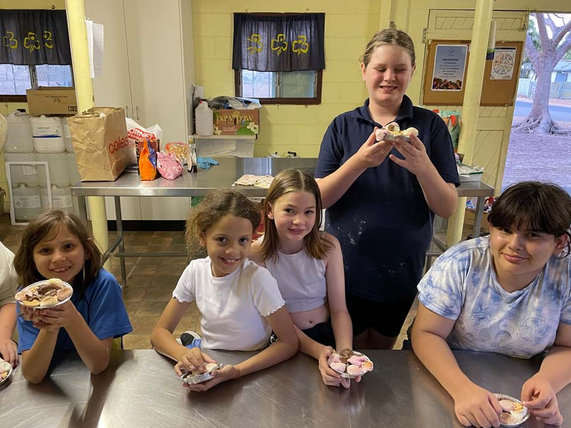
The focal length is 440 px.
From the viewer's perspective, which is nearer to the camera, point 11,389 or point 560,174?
point 11,389

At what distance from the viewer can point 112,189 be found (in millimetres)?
2560

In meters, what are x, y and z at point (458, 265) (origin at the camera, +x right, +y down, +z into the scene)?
(0.47, 0.14, 1.21)

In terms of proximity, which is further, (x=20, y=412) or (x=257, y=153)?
(x=257, y=153)

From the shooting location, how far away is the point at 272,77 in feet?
16.0

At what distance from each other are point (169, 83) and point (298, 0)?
1.60 meters

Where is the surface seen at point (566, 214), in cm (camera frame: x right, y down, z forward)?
(69, 0, 110)

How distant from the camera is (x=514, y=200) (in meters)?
1.11

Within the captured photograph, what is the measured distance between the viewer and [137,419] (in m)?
0.98

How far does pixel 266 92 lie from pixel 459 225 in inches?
102

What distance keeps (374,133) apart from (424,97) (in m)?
3.81

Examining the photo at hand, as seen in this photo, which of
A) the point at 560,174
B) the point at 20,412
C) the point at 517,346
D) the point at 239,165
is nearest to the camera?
the point at 20,412

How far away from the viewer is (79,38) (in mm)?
2793

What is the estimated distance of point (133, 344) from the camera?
8.75ft

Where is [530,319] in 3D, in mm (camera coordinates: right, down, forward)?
(642, 276, 1170)

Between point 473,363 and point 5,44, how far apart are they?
531 cm

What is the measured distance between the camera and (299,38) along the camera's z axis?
15.3 feet

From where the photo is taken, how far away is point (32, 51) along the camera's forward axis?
15.1ft

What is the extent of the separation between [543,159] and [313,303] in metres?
8.67

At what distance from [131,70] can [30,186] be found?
1.75 m

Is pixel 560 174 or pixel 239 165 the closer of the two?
pixel 239 165

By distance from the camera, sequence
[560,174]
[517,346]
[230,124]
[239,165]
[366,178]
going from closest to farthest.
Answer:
[517,346] < [366,178] < [239,165] < [230,124] < [560,174]

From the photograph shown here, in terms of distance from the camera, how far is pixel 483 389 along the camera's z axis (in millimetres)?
1041
